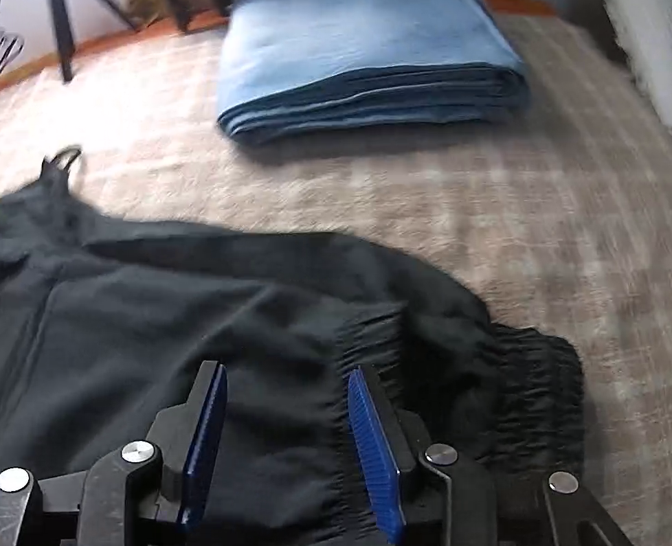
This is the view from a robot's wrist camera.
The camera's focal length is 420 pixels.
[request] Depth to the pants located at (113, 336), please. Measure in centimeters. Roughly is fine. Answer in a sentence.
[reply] Looking through the camera, the pants located at (113, 336) is about 21 cm away.
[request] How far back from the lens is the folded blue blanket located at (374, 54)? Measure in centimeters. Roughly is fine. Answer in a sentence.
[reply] The camera sees the folded blue blanket located at (374, 54) at a depth of 30 cm.
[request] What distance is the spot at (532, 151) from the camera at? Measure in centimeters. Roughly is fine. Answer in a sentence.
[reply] In this image, the depth of the spot at (532, 151) is roughly 30 cm.
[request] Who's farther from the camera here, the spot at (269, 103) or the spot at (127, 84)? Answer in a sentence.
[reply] Checking the spot at (269, 103) against the spot at (127, 84), the farther from the camera turns out to be the spot at (127, 84).
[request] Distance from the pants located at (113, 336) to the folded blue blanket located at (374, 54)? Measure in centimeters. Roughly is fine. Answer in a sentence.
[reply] Going straight from the folded blue blanket located at (374, 54) to the pants located at (113, 336) covers 28 cm.
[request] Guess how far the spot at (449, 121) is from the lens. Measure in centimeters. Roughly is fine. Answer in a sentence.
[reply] Looking through the camera, the spot at (449, 121) is about 31 cm away.
